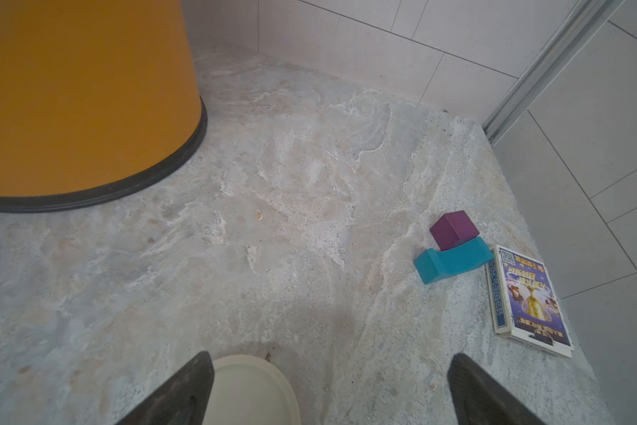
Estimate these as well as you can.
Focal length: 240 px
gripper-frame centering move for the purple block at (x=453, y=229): 126 mm to the right / 29 mm down
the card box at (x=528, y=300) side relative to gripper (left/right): Right
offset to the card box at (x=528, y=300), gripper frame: 195 mm to the right / 82 mm down / 122 mm forward
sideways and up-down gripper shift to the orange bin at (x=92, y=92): 168 mm to the left / 90 mm up
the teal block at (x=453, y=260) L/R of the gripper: Right
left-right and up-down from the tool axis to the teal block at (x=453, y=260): 122 mm to the right / 53 mm down
